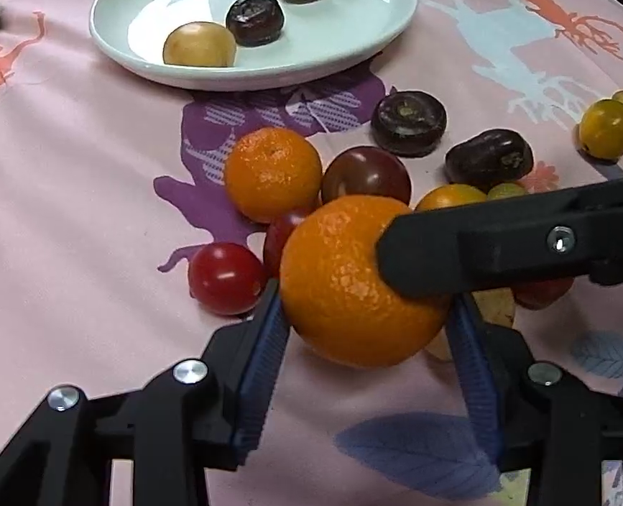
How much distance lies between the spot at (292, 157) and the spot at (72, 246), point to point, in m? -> 0.118 m
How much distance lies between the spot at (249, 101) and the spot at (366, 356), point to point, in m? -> 0.196 m
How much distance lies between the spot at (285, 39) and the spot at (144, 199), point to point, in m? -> 0.160 m
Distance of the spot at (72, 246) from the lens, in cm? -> 19.6 cm
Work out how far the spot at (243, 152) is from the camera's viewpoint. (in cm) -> 18.9 cm
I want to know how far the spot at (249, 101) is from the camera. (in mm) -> 256 mm
